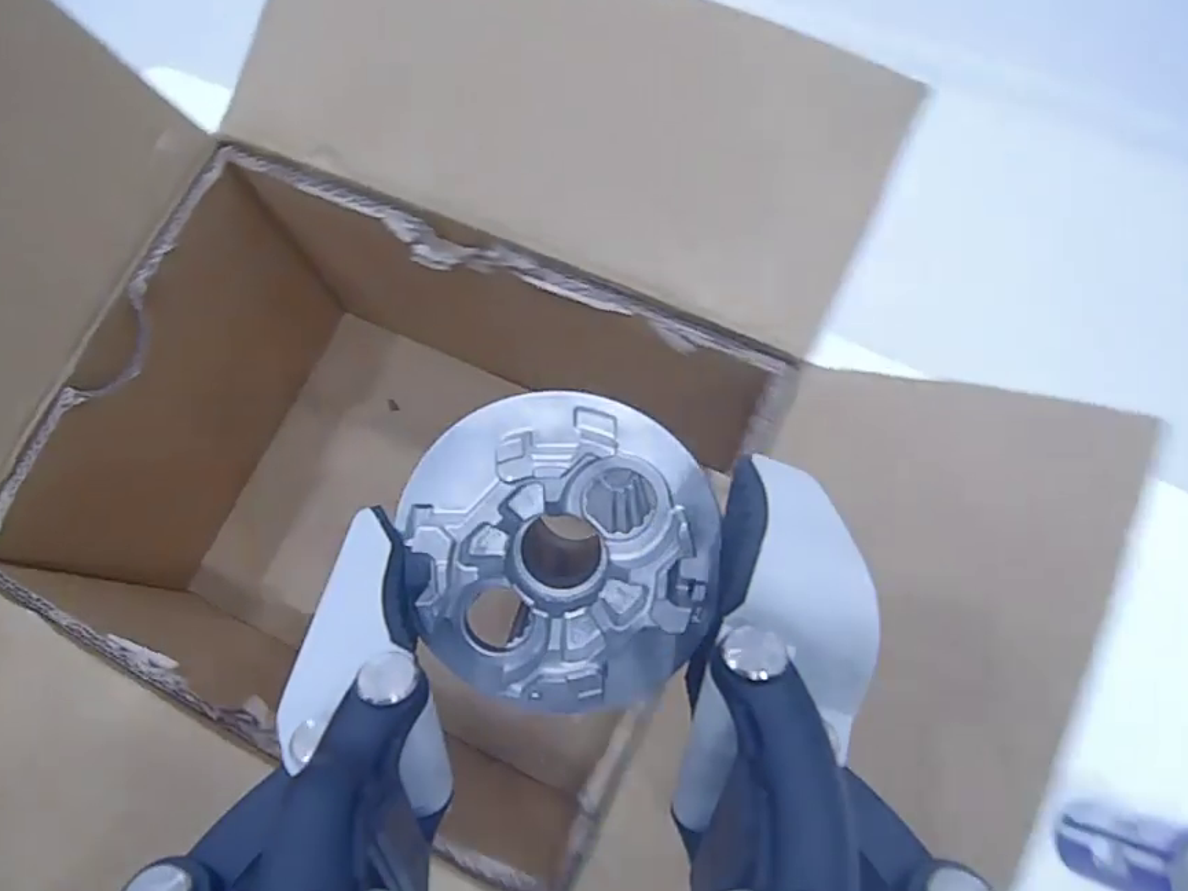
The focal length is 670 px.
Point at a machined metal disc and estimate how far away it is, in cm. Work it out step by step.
Location: (552, 638)
Edges: (557, 391), (557, 714)
Span in the image = 714 - 391 = 323 px
Actual span ~ 5.6 cm
Depth = focal length * actual span / span in the image = 670 * 5.6 / 323 = 11.6 cm
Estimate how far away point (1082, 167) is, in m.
1.135
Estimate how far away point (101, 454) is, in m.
0.337
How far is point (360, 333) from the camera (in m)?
0.455
